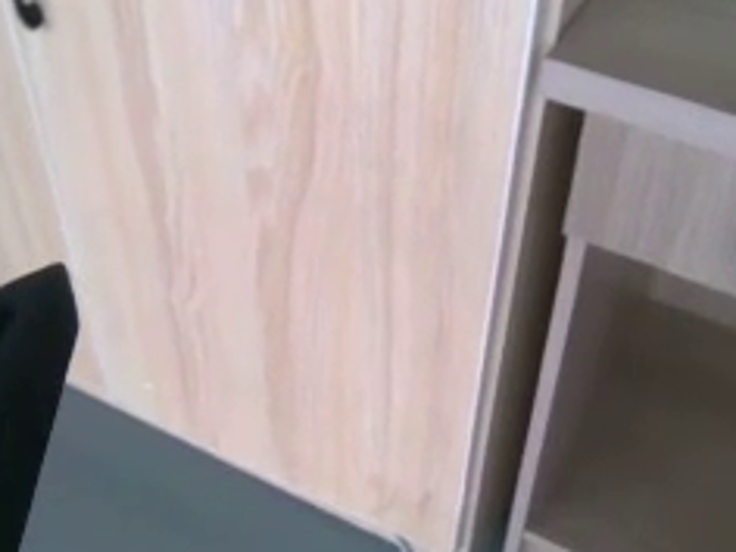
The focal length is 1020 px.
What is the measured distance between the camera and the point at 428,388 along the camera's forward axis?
822 millimetres

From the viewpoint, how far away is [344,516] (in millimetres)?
1080

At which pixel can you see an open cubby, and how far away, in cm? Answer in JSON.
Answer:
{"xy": [678, 475], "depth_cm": 100.2}

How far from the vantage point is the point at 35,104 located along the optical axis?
814mm

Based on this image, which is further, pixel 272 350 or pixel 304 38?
pixel 272 350

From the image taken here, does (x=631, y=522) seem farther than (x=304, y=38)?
Yes

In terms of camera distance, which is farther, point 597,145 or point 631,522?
point 631,522

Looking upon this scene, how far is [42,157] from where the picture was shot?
85.8 centimetres

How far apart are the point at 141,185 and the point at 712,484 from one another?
2.032 ft

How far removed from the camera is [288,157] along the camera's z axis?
0.727 metres

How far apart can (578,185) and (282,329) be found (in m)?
0.309

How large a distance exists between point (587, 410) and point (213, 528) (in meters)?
0.414

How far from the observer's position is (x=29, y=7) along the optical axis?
0.731 meters

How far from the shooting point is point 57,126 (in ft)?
2.686

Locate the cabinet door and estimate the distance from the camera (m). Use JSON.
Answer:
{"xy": [272, 101], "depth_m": 0.698}

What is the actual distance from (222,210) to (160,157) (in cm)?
6.2

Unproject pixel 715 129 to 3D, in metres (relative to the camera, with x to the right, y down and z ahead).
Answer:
(0.192, -0.080, 0.566)

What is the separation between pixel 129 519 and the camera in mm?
1079

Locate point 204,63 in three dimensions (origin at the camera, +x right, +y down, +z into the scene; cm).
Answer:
(-11.2, -14.4, 70.6)
